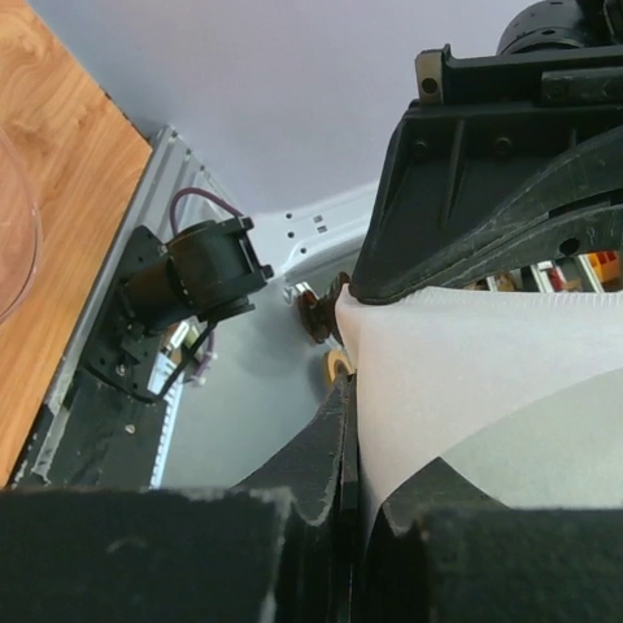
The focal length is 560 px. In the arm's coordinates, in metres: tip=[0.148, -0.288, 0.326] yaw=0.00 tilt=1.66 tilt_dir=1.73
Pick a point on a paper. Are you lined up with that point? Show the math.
Paper: pixel (595, 388)
Where the gripper would land if it went straight down: left of the image
Offset right in the image ≈ 0.001 m
Offset up in the image ≈ -0.025 m
Image right, in the arm's axes = (cos(yaw), sin(yaw)) = (cos(0.00), sin(0.00)) = (1.000, 0.000)
Image up, in the arm's axes = (-sin(yaw), cos(yaw)) = (0.000, 1.000)
Move = offset right × image right + offset up × image up = 0.001 × (1.000, 0.000) + (-0.025) × (0.000, 1.000) = (0.001, -0.025) m
Target = tip + move = (0.148, -0.288) + (0.001, -0.025) = (0.149, -0.313) m
Length of the move = √(0.001² + (-0.025)²) = 0.025 m
Lined up (within 0.02 m)? 0.025 ≥ 0.02, so no
